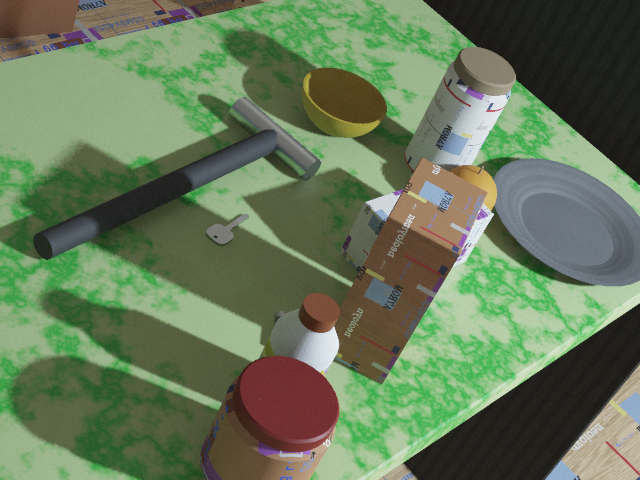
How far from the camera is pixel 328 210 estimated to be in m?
1.17

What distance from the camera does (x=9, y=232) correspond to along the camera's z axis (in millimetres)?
1002

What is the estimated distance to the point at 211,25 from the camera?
133.2 cm

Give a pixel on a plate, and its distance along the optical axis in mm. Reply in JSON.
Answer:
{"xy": [570, 221], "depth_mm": 1291}

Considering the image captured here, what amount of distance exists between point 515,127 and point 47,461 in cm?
76.1

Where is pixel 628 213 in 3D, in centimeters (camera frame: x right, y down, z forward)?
(35.3, -3.0, 132.0)

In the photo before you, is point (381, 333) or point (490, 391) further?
point (490, 391)

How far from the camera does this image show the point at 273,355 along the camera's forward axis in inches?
35.89

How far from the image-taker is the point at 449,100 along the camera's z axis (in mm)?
1189

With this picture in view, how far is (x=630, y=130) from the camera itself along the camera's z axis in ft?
4.79

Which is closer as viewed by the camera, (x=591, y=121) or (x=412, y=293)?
(x=412, y=293)

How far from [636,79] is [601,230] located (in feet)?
0.80

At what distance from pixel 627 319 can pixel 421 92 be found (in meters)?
0.44

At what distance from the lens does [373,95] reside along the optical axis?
1283 millimetres

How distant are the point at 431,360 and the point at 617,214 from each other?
14.70 inches

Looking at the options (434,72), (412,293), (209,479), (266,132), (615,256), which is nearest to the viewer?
(209,479)

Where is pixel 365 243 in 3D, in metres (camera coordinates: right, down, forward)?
(0.043, 0.003, 1.098)

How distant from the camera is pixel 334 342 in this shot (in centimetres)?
91.1

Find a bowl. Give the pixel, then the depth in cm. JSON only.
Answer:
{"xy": [342, 102], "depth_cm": 129.5}
